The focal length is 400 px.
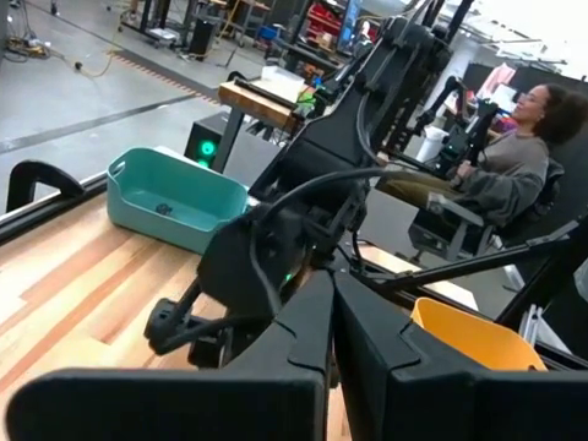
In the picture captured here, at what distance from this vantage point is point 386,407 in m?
0.061

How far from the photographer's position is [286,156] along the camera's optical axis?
33.7cm

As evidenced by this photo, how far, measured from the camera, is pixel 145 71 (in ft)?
14.830

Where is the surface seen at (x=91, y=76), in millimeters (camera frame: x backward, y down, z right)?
(-3719, -1347, -1898)

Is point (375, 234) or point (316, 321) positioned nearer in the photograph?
point (316, 321)

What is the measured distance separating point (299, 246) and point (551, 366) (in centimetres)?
65.5

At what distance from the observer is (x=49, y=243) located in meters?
0.510

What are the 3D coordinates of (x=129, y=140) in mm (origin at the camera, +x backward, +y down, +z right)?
(-2911, -587, -1204)

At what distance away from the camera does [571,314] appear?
8.668 feet

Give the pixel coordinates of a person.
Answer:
(523, 135)

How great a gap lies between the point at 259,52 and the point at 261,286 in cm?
598.2

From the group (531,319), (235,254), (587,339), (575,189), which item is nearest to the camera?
(235,254)

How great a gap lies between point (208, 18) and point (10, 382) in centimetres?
589.4

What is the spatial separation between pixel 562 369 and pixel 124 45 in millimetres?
5539

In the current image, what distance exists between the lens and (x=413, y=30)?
401mm

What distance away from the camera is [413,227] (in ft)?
5.962

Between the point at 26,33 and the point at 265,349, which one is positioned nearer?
the point at 265,349

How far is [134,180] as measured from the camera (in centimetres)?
66.2
